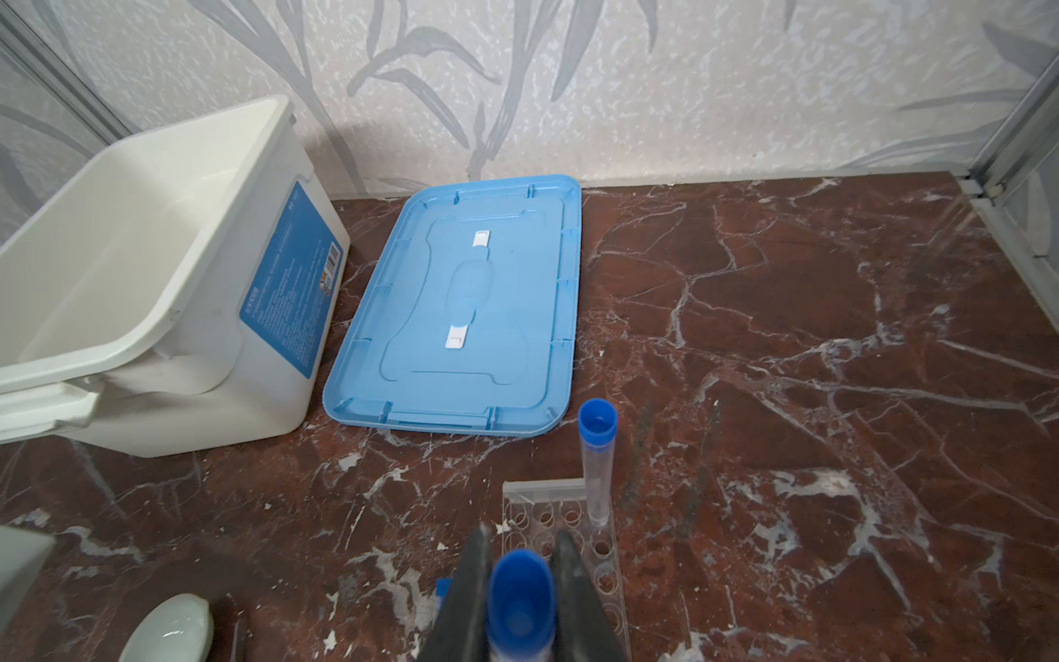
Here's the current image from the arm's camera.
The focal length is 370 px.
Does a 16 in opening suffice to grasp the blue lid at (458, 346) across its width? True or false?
true
